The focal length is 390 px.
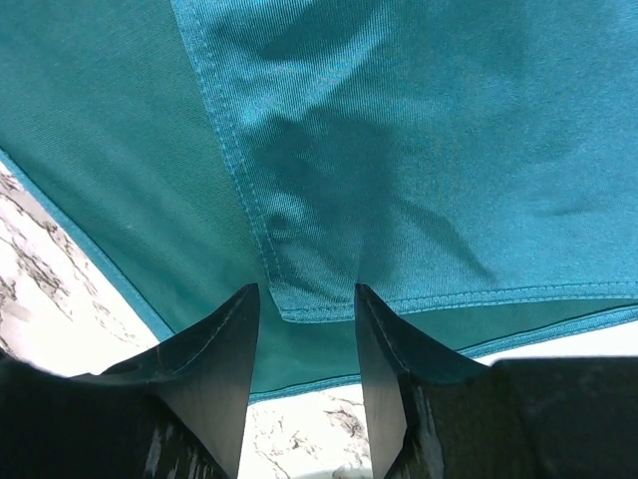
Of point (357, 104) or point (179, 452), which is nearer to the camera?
point (179, 452)

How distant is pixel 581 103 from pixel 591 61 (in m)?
0.01

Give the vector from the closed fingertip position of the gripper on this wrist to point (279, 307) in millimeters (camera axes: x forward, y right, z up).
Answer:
(19, -12, -9)

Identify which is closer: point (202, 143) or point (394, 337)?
point (394, 337)

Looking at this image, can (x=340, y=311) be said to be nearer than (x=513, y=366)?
No

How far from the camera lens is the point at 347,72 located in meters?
0.12

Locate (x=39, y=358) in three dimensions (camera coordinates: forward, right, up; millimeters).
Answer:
(207, -151, -63)

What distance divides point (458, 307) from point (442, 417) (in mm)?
117

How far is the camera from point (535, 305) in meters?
0.15

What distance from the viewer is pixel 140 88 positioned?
0.12 meters

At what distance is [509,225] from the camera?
0.14 m

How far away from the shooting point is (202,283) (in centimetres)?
16.5

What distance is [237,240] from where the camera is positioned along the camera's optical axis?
0.15 metres

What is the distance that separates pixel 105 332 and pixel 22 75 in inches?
4.68

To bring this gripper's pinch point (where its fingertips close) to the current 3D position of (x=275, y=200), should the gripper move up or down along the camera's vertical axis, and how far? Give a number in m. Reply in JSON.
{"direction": "up", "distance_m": 0.034}

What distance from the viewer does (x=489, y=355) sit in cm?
17.3

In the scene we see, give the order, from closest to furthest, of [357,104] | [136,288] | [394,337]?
[394,337], [357,104], [136,288]

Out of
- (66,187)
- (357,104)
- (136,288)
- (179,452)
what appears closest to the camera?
(179,452)

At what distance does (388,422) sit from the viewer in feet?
0.26

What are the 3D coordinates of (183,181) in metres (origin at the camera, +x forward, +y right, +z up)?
(0.139, -0.049, 0.022)

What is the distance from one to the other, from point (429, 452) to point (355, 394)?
0.477 ft

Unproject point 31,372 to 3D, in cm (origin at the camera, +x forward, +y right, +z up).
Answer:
(3.8, -2.9, -1.3)

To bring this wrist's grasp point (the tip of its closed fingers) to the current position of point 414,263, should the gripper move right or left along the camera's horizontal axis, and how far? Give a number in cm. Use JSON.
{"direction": "right", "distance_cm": 4.1}

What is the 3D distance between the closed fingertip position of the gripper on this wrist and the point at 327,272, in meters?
0.01

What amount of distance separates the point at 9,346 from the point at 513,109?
0.26m

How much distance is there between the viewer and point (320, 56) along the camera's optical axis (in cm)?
11.4

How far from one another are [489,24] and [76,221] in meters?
0.16
